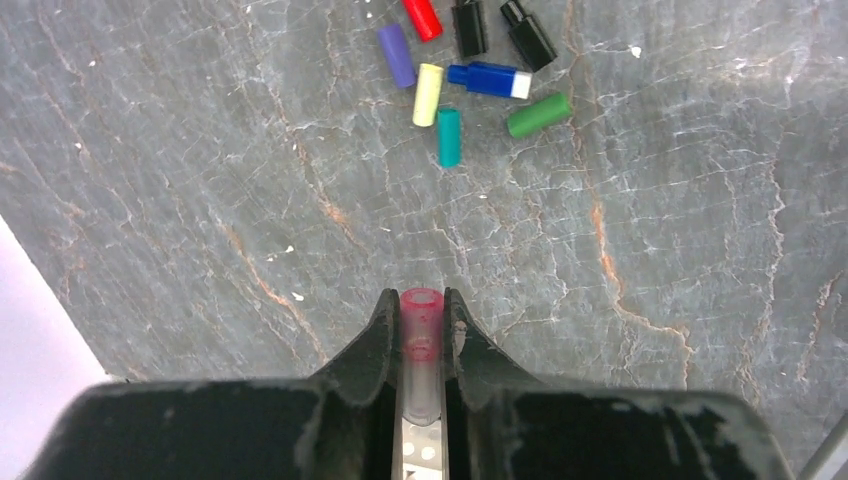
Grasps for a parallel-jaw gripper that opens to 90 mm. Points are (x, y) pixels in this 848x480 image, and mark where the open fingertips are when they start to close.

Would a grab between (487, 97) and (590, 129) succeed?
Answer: No

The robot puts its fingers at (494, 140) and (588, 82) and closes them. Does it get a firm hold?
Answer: Yes

